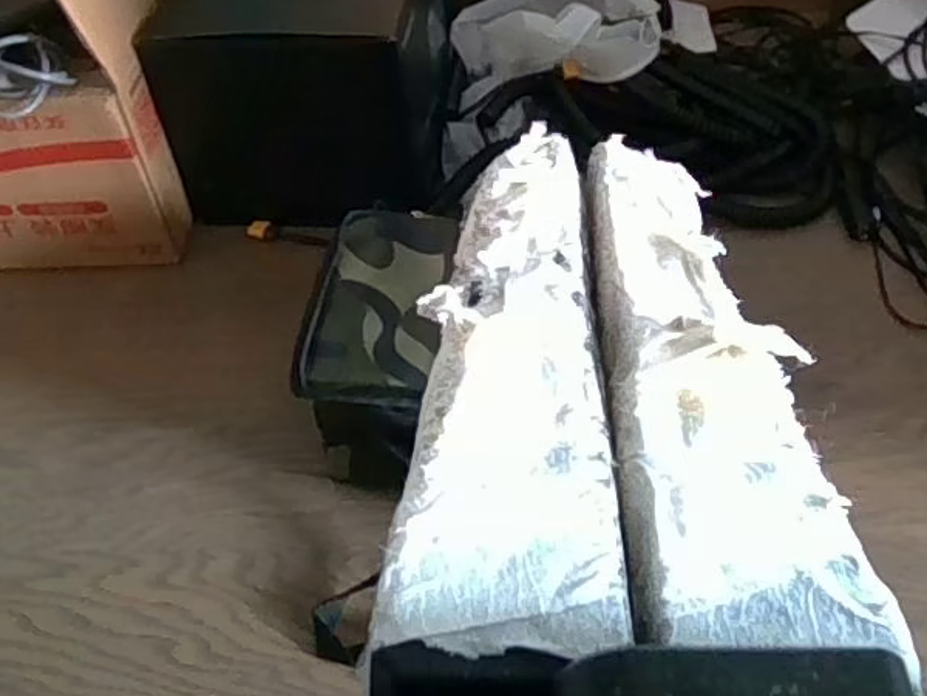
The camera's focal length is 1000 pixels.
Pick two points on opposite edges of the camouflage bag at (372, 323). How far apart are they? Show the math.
Actual size ~ 24.2 cm
Opposite edges: (335, 477), (400, 214)
Size in pixels = sqrt((400 - 335)**2 + (477 - 214)**2) = 271 px
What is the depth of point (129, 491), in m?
0.878
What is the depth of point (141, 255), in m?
1.060
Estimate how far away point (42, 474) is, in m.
0.895
